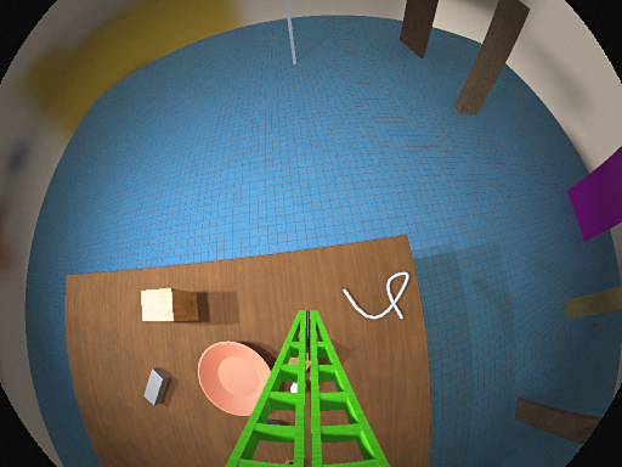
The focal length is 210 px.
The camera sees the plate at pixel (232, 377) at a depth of 301 mm.
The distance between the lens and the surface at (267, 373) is 289 mm.
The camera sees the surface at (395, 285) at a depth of 346 mm.
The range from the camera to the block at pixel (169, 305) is 276 mm.
